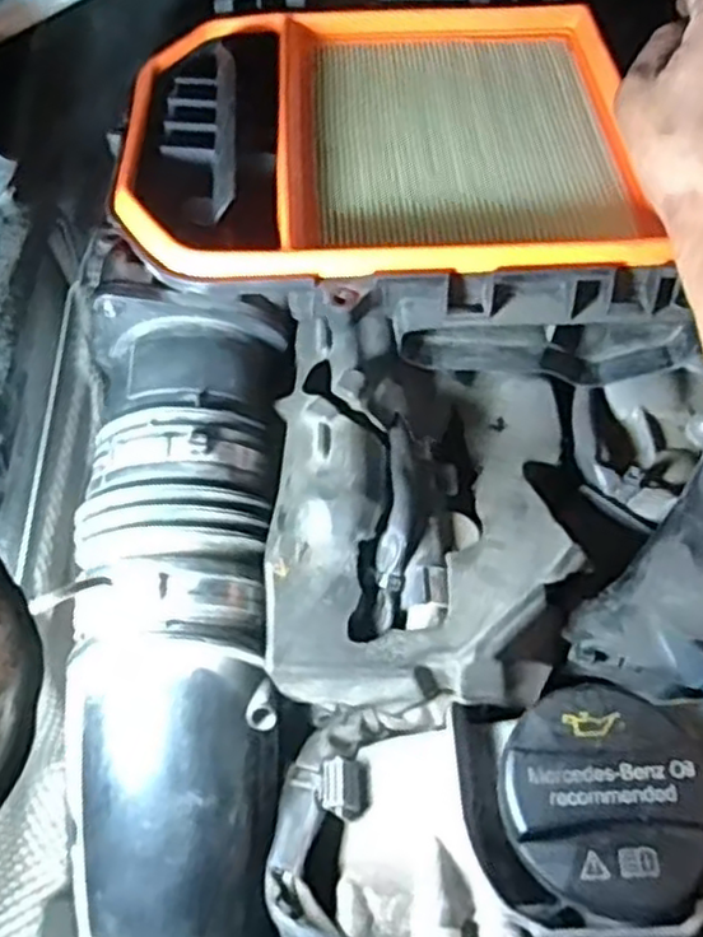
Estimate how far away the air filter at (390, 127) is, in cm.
39.8
